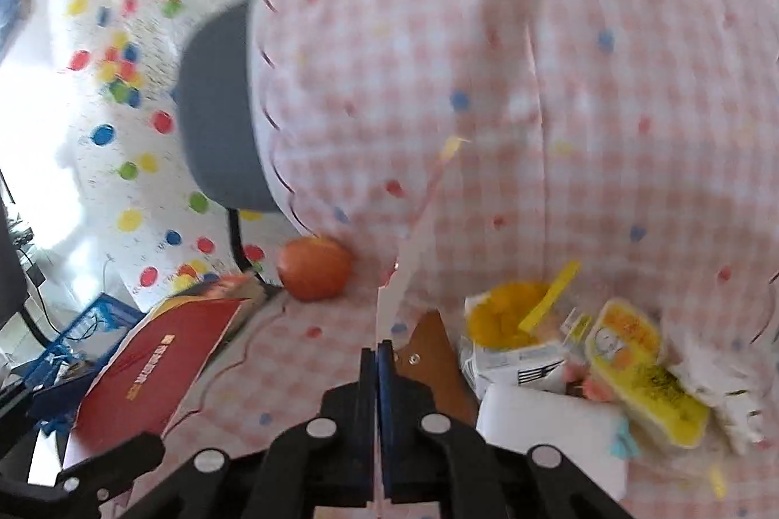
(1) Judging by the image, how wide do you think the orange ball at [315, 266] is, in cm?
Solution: Close to 8.1 cm.
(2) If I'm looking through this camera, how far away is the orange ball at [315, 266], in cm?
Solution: About 36.8 cm from the camera.
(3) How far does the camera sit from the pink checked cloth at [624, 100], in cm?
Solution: Roughly 19.1 cm from the viewpoint.
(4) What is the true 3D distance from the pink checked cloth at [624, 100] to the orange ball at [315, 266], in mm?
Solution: I'd say 329 mm.
